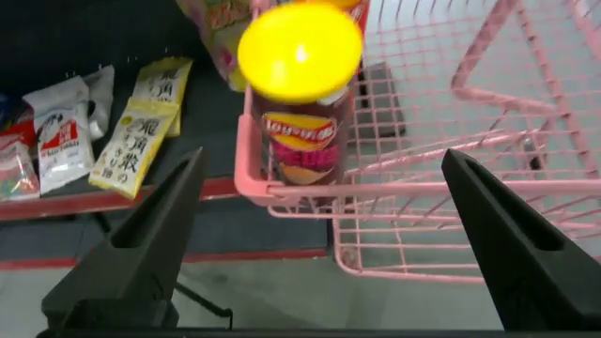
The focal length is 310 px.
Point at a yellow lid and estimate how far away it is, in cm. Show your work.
Location: (299, 47)
Opposite edges: (238, 53), (361, 53)
Apparent span = 361 - 238 = 123 px
True span ≈ 6.6 cm
Distance = focal length * true span / apparent span = 310 * 6.6 / 123 = 16.6 cm
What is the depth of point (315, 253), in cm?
84.8
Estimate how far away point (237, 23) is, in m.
0.482
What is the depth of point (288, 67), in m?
0.157
